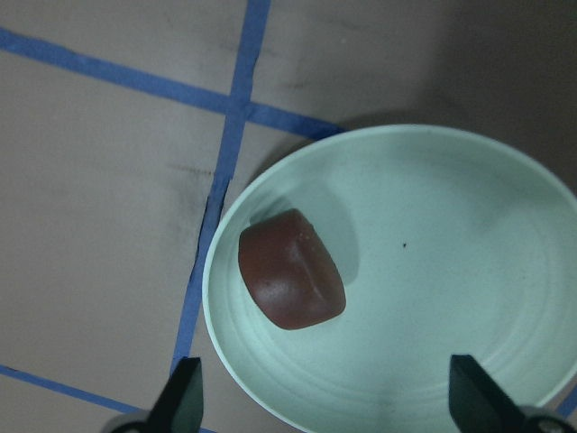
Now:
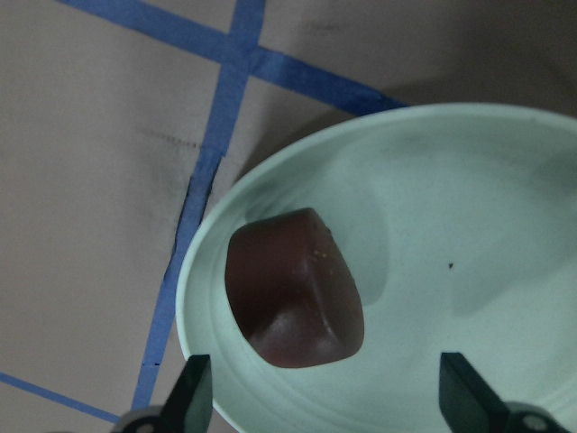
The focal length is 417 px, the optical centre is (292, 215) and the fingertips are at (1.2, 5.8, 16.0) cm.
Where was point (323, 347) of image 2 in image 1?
[315, 309]
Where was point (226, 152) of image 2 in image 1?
[233, 176]
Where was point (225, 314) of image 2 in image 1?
[239, 301]
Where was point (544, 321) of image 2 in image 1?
[483, 283]
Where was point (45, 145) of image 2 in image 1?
[99, 183]
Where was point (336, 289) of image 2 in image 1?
[319, 263]
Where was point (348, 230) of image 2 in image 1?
[326, 225]
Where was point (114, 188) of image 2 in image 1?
[151, 211]
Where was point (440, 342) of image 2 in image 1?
[407, 309]
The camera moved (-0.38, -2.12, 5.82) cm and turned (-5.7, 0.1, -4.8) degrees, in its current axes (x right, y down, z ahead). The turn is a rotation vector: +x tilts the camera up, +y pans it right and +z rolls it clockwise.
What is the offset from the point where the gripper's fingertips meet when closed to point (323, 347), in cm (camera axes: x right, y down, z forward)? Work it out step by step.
Match in image 1: (315, 309)
Lens distortion: small
With the camera's turn undone = (315, 309) rotated by (5.7, -0.1, 4.8) degrees = (308, 268)
Shift in y = 268 − 347 = -79 px
Pixels from centre = 268 − 215 = 53 px
Depth = (focal length × move down − pixels from centre × move ahead) / shift = (417 × (-2.12) − 53 × 5.82) / (-79) = (-884.04 − 308.46) / (-79) = -1192.5 / (-79) = 15.1 cm
Right of the camera = (x − centre x) × depth / focal length = (323 − 292) × 15.1 / 417 = 1.1 cm
Down from the camera = (y − centre y) × depth / focal length = (347 − 215) × 15.1 / 417 = 4.8 cm
From the fingertips = (right, down, depth) − fingertips = (1.1, 4.8, 15.1) − (1.2, 5.8, 16.0) = (-0.1, -1.0, -0.9) cm
Between the fingers? maybe
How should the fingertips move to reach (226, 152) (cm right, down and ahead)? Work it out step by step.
Match in image 1: (233, 176)
Lens distortion: small
With the camera's turn undone = (233, 176) rotated by (5.7, -0.1, 4.8) degrees = (237, 129)
Shift in y = 129 − 152 = -23 px
Pixels from centre = 129 − 215 = -86 px
Depth = (focal length × move down − pixels from centre × move ahead) / shift = (417 × (-2.12) − (-86) × 5.82) / (-23) = (-884.04 − (-500.52)) / (-23) = -383.52 / (-23) = 16.7 cm
Right of the camera = (x − centre x) × depth / focal length = (226 − 292) × 16.7 / 417 = -2.6 cm
Down from the camera = (y − centre y) × depth / focal length = (152 − 215) × 16.7 / 417 = -2.5 cm
From the fingertips = (right, down, depth) − fingertips = (-2.6, -2.5, 16.7) − (1.2, 5.8, 16.0) = (-3.8, -8.3, 0.7) cm
Between the fingers? no
